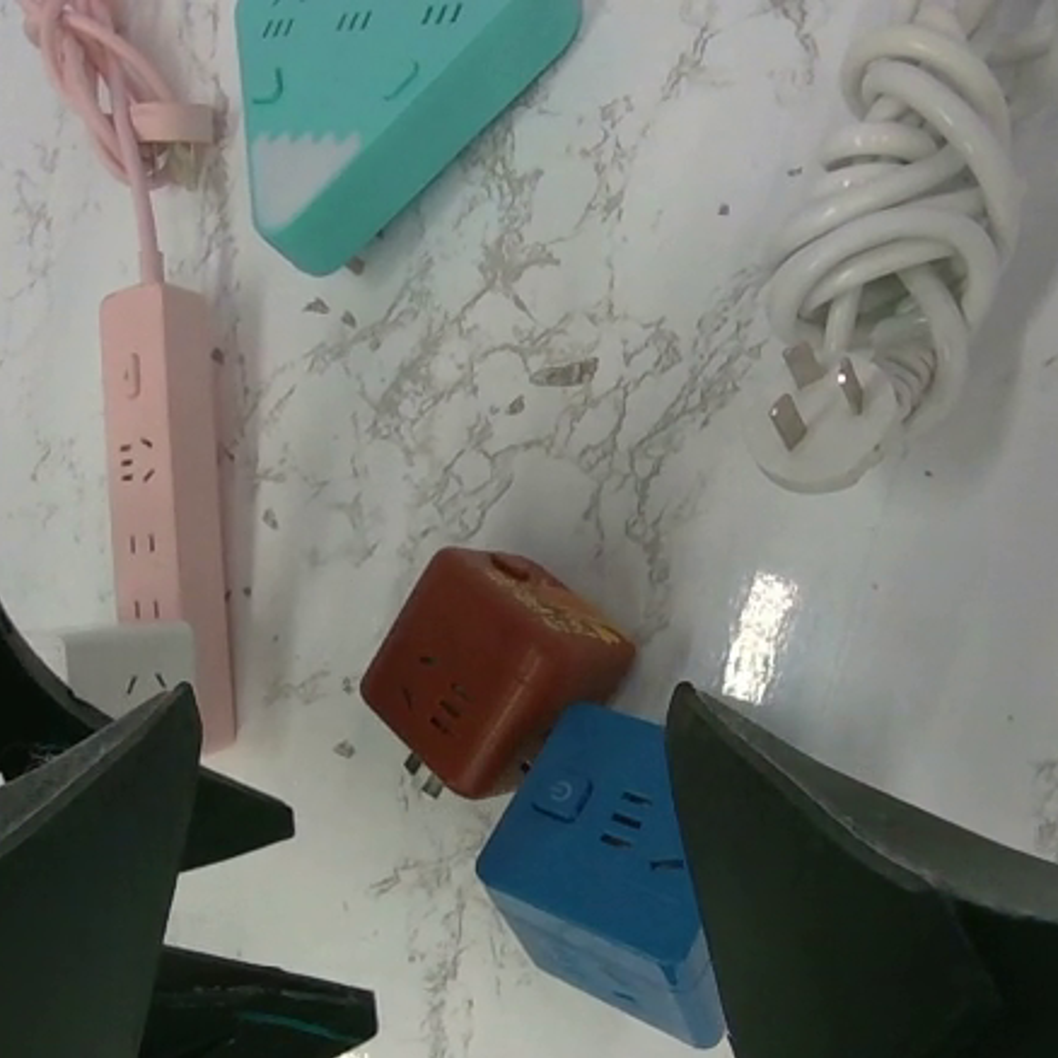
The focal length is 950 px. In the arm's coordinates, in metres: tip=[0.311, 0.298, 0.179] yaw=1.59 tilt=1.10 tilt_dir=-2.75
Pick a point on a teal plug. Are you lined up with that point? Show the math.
Teal plug: at (363, 90)
Going straight down, the gripper lands at: (757, 700)
Offset right in the picture ≈ -0.112 m
Offset up in the picture ≈ 0.214 m
Picture right, in the arm's axes = (cos(yaw), sin(yaw)) = (cos(1.59), sin(1.59)) = (-0.019, 1.000)
Picture up, in the arm's axes = (-sin(yaw), cos(yaw)) = (-1.000, -0.019)
Move = offset right * picture right + offset up * picture up = -0.112 * (-0.019, 1.000) + 0.214 * (-1.000, -0.019) = (-0.212, -0.116) m
Target = tip + move = (0.311, 0.298) + (-0.212, -0.116) = (0.099, 0.182) m
Length of the move = sqrt((-0.212)^2 + (-0.116)^2) = 0.242 m
Lined up (within 0.02 m)? 0.242 >= 0.02, so no
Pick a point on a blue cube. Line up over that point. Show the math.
Blue cube: at (583, 868)
Going straight down, the gripper lands at: (757, 700)
Offset right in the picture ≈ -0.022 m
Offset up in the picture ≈ -0.040 m
Picture right, in the arm's axes = (cos(yaw), sin(yaw)) = (cos(1.59), sin(1.59)) = (-0.019, 1.000)
Picture up, in the arm's axes = (-sin(yaw), cos(yaw)) = (-1.000, -0.019)
Move = offset right * picture right + offset up * picture up = -0.022 * (-0.019, 1.000) + (-0.040) * (-1.000, -0.019) = (0.040, -0.021) m
Target = tip + move = (0.311, 0.298) + (0.040, -0.021) = (0.351, 0.277) m
Length of the move = sqrt(0.040^2 + (-0.021)^2) = 0.045 m
Lined up before the move (within 0.02 m)? 0.045 >= 0.02, so no
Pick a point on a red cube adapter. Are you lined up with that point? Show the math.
Red cube adapter: at (491, 650)
Going straight down, the gripper lands at: (757, 700)
Offset right in the picture ≈ -0.057 m
Offset up in the picture ≈ 0.015 m
Picture right, in the arm's axes = (cos(yaw), sin(yaw)) = (cos(1.59), sin(1.59)) = (-0.019, 1.000)
Picture up, in the arm's axes = (-sin(yaw), cos(yaw)) = (-1.000, -0.019)
Move = offset right * picture right + offset up * picture up = -0.057 * (-0.019, 1.000) + 0.015 * (-1.000, -0.019) = (-0.014, -0.057) m
Target = tip + move = (0.311, 0.298) + (-0.014, -0.057) = (0.297, 0.241) m
Length of the move = sqrt((-0.014)^2 + (-0.057)^2) = 0.059 m
Lined up (within 0.02 m)? 0.059 >= 0.02, so no
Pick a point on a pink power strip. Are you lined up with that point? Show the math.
Pink power strip: at (160, 336)
Going straight down, the gripper lands at: (757, 700)
Offset right in the picture ≈ -0.220 m
Offset up in the picture ≈ 0.149 m
Picture right, in the arm's axes = (cos(yaw), sin(yaw)) = (cos(1.59), sin(1.59)) = (-0.019, 1.000)
Picture up, in the arm's axes = (-sin(yaw), cos(yaw)) = (-1.000, -0.019)
Move = offset right * picture right + offset up * picture up = -0.220 * (-0.019, 1.000) + 0.149 * (-1.000, -0.019) = (-0.145, -0.223) m
Target = tip + move = (0.311, 0.298) + (-0.145, -0.223) = (0.166, 0.075) m
Length of the move = sqrt((-0.145)^2 + (-0.223)^2) = 0.266 m
Lined up (within 0.02 m)? 0.266 >= 0.02, so no
